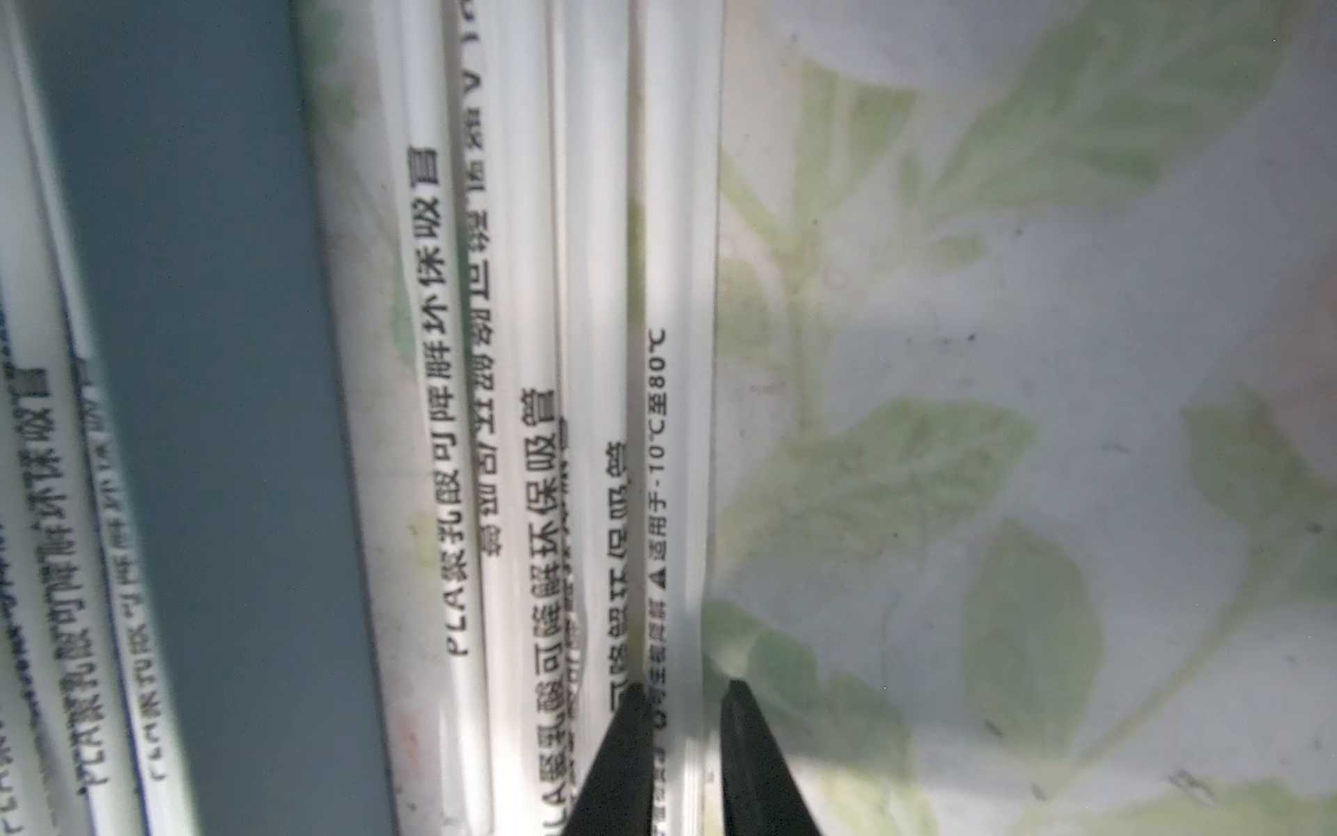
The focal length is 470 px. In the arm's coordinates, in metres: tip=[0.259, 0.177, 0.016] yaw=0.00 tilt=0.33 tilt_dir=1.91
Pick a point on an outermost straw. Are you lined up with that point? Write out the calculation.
Outermost straw: pixel (680, 435)
Going straight down, the gripper lands at: (673, 689)
Gap right in the picture ≈ 0.001 m
Gap up in the picture ≈ 0.050 m
Picture right, in the arm's axes = (cos(yaw), sin(yaw)) = (cos(0.00), sin(0.00)) = (1.000, 0.000)
Picture up, in the arm's axes = (-sin(yaw), cos(yaw)) = (0.000, 1.000)
Move = gap right × picture right + gap up × picture up = 0.001 × (1.000, 0.000) + 0.050 × (0.000, 1.000) = (0.001, 0.050) m
New position = tip + move = (0.259, 0.177) + (0.001, 0.050) = (0.260, 0.227) m
Length of the move = √(0.001² + 0.050²) = 0.050 m
Lined up (within 0.02 m)? 0.050 ≥ 0.02, so no
